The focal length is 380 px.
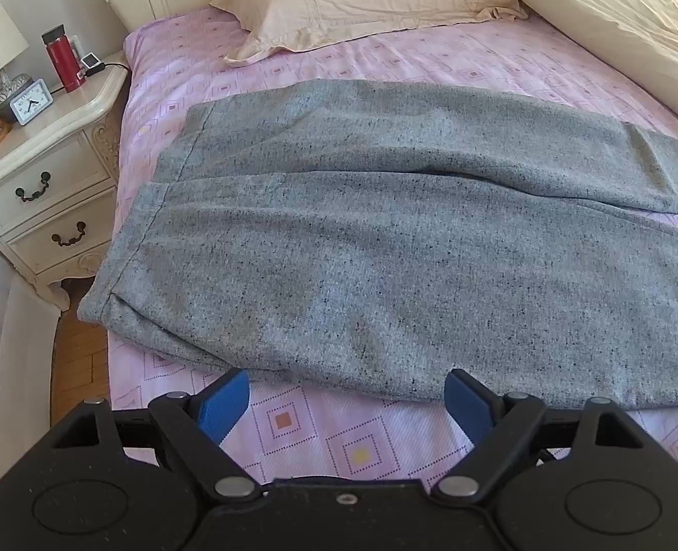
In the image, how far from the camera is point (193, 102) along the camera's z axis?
0.513 meters

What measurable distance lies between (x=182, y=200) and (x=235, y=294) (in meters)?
0.138

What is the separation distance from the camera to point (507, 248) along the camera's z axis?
0.279 m

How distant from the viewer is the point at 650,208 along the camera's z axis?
0.939ft

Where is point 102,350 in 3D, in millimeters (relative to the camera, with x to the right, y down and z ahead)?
(-693, 213, 953)

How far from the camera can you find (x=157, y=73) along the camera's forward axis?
0.617m

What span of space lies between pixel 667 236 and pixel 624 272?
85mm

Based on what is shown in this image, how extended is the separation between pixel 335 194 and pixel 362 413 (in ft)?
0.604

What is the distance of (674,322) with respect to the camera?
0.727 feet

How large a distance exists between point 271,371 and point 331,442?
0.203 feet

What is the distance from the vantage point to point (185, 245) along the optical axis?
0.313 meters

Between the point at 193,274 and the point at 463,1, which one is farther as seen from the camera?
the point at 463,1

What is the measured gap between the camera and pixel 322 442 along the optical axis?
0.226 meters

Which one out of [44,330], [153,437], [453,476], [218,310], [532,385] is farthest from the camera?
[44,330]

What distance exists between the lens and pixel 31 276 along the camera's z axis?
872 millimetres

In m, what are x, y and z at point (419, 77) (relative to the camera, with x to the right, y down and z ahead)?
(0.108, -0.273, 0.470)

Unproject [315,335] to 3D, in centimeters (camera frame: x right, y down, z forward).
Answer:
(-1.5, 3.9, 25.2)

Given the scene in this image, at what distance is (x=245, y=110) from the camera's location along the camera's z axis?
0.427 meters

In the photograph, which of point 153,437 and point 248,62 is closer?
point 153,437

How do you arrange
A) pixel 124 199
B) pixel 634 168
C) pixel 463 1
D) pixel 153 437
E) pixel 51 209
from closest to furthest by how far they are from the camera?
pixel 153 437
pixel 634 168
pixel 124 199
pixel 463 1
pixel 51 209

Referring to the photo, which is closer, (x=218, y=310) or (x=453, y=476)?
(x=453, y=476)

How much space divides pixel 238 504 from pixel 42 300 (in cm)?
128.2

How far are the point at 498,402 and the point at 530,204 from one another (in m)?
0.250
